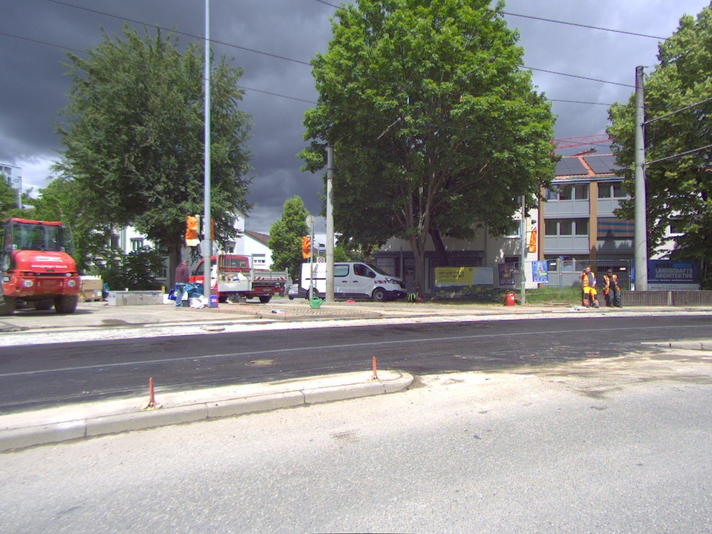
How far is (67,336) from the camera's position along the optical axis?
880cm

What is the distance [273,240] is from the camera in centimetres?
5226

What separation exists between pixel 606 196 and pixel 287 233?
33.1 m

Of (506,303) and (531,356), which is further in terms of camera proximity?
(506,303)

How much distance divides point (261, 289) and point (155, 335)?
39.0ft

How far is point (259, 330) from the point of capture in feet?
31.9

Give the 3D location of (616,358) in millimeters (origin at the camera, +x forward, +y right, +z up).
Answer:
(7160, 4329, -1457)

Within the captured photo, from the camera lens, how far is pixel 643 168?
69.9 feet

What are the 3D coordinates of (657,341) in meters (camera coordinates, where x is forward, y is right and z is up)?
(8.61, 6.03, -1.44)

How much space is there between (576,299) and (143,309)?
17.8 m

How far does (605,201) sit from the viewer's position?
31.8m

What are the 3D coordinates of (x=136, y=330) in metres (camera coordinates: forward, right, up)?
(9.64, -4.78, -1.34)

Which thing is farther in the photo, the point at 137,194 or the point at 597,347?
the point at 137,194

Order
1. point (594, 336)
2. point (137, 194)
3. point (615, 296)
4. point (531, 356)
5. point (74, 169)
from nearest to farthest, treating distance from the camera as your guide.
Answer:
point (531, 356)
point (594, 336)
point (615, 296)
point (74, 169)
point (137, 194)

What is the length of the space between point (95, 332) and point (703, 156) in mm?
26045

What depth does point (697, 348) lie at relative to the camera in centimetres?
799

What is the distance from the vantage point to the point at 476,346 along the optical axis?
26.8ft

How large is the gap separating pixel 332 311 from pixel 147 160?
24.5 meters

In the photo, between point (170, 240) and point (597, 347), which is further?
point (170, 240)

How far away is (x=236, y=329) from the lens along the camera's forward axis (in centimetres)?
987

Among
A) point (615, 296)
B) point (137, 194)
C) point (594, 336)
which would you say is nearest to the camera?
point (594, 336)

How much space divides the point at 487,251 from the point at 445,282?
10.2 m

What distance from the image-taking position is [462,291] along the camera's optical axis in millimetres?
25498
